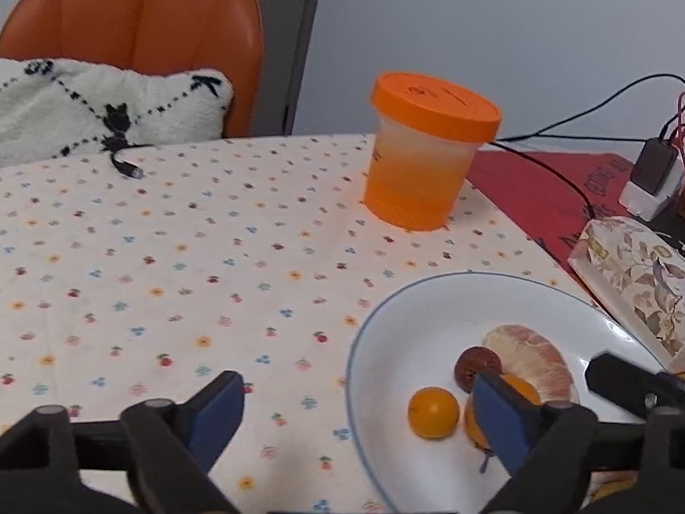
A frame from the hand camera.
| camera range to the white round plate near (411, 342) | 26.1 cm |
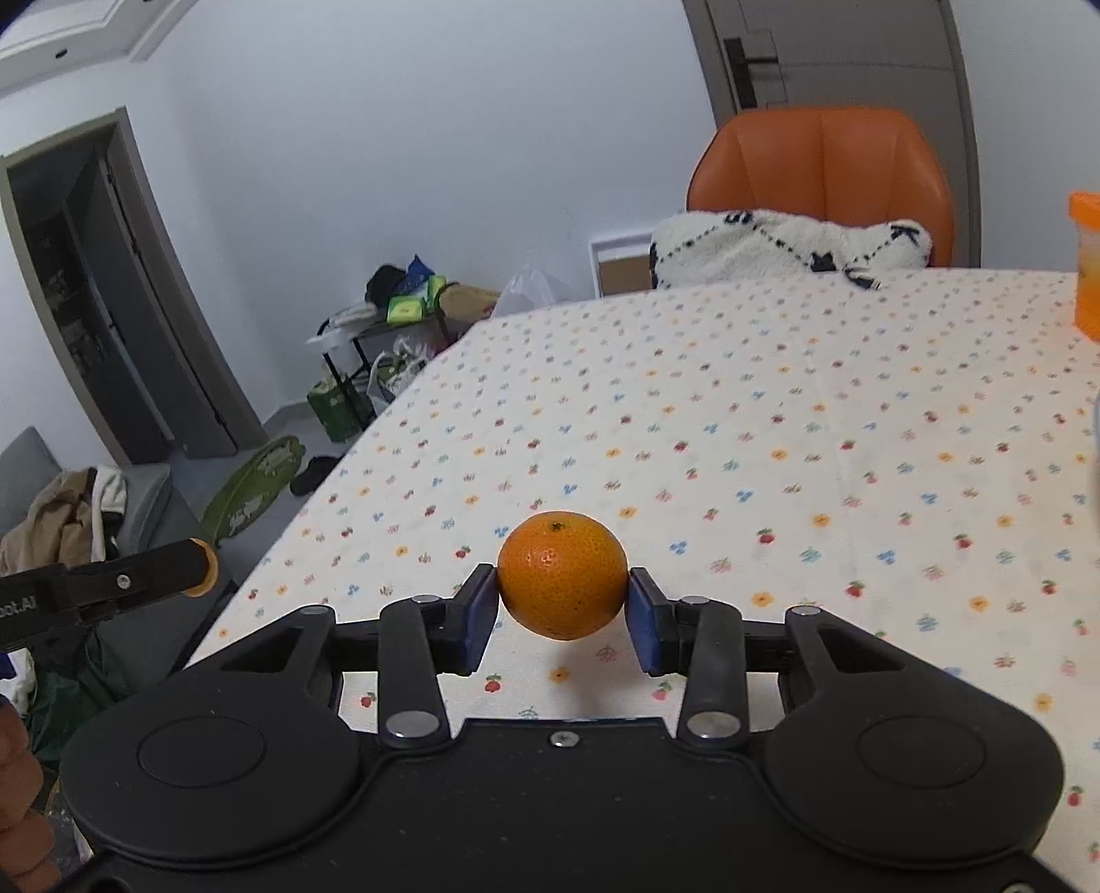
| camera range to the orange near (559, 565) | 12.5 cm |
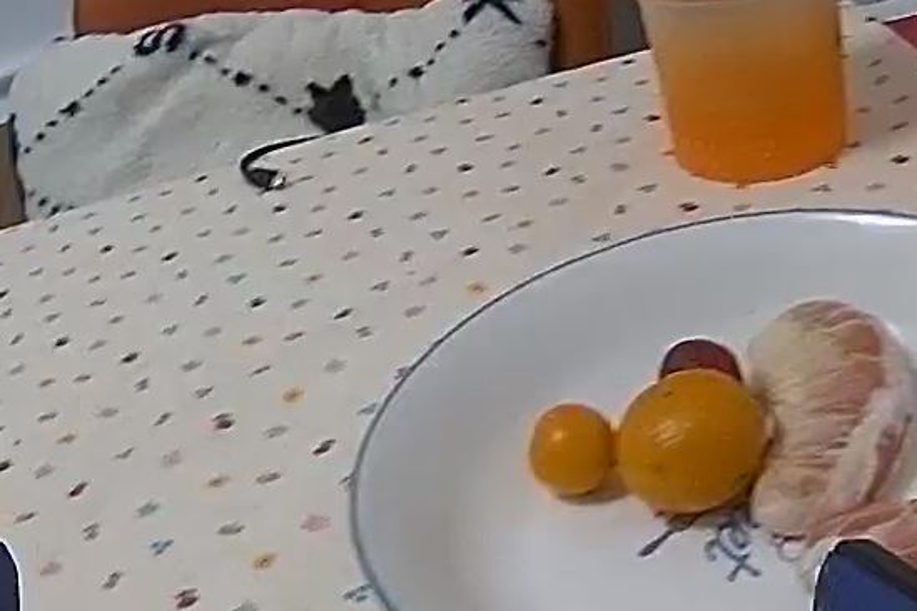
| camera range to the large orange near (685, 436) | 30.5 cm |
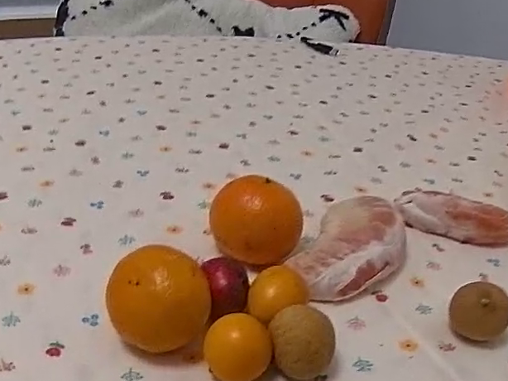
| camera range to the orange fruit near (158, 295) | 20.6 cm |
